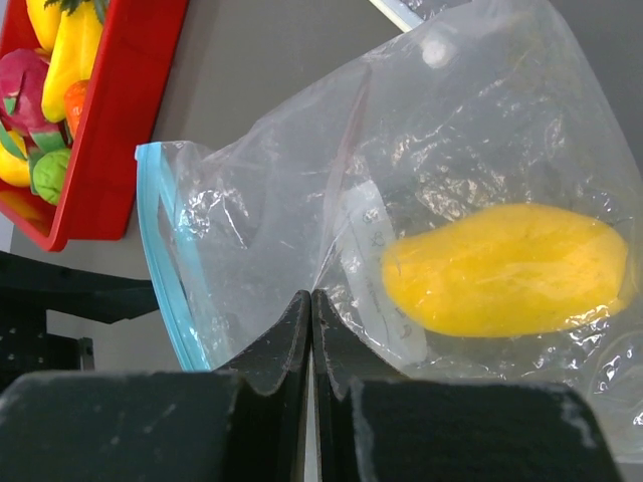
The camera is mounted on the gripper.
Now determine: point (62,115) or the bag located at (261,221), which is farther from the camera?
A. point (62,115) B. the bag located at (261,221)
A.

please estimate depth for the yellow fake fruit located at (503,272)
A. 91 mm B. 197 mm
B.

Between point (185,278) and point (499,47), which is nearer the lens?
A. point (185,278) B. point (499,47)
B.

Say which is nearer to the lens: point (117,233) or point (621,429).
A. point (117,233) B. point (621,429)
B.

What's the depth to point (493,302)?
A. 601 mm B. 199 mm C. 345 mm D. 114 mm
B.

